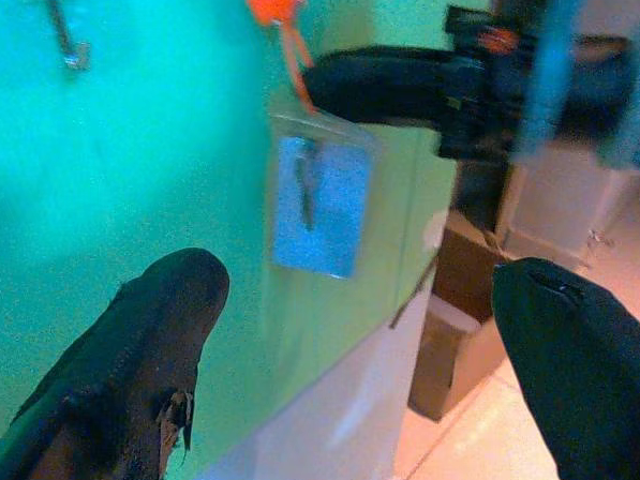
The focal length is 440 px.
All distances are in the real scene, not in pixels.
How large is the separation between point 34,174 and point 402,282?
0.347 metres

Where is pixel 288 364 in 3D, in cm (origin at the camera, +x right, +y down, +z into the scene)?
(-2.4, 9.6, 33.6)

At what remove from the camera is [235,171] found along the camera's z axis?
216 mm

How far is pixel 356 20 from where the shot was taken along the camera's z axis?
23.4cm

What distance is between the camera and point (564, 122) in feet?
0.551

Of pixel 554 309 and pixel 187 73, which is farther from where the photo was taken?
pixel 187 73

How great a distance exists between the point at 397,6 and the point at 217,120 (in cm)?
13.5

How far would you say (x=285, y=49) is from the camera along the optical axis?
0.676 ft

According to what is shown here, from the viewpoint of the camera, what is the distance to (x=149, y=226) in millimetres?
193

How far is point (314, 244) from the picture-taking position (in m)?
0.243

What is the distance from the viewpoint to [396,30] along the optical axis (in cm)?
26.1

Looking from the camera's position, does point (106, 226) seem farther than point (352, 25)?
No

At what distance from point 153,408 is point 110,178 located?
5.04 inches

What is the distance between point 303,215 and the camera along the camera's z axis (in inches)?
9.28

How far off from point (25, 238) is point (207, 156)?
80 mm

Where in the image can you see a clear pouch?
(316, 201)

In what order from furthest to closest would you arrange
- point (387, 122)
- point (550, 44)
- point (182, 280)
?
point (387, 122), point (550, 44), point (182, 280)

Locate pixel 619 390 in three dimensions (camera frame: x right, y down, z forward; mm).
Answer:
(44, 22, 64)
